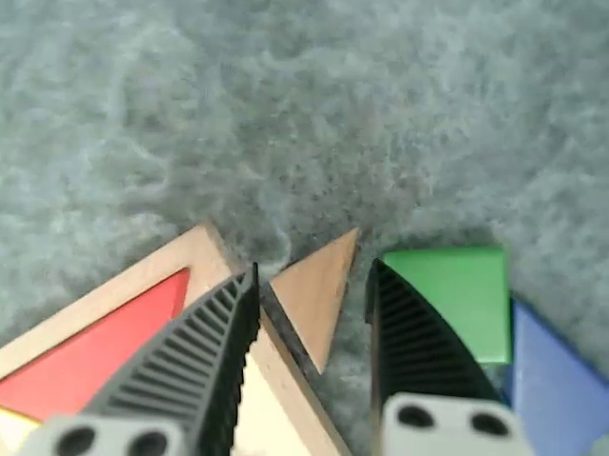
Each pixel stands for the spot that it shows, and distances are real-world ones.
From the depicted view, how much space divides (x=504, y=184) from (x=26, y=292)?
0.18 meters

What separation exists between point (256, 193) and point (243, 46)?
0.05 m

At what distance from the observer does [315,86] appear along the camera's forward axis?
0.462ft

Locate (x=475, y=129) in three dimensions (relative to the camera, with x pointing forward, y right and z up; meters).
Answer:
(0.135, 0.053, 0.031)

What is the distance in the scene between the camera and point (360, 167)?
14.2 cm

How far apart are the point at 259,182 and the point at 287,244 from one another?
0.076 feet

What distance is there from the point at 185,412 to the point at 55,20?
0.484 feet

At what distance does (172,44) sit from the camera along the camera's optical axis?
0.481ft

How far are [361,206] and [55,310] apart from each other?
122 mm

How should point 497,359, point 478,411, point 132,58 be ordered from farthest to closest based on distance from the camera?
1. point 132,58
2. point 497,359
3. point 478,411

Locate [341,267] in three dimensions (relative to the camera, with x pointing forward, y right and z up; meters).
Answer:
(0.137, 0.012, -0.013)

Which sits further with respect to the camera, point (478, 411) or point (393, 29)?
point (393, 29)

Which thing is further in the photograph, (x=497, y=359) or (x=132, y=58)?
(x=132, y=58)

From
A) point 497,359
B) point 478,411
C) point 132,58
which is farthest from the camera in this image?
point 132,58

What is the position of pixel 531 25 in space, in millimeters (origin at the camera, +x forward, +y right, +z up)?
(130, 68, 61)

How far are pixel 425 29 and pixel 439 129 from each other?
0.03m

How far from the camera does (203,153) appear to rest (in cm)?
14.9

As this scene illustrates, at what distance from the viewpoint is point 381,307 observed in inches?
4.24

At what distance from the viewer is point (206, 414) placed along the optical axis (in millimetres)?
76

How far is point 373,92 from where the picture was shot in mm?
139

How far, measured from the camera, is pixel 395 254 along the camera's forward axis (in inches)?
5.29

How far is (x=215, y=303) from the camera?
108 millimetres

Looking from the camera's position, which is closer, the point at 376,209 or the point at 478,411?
the point at 478,411
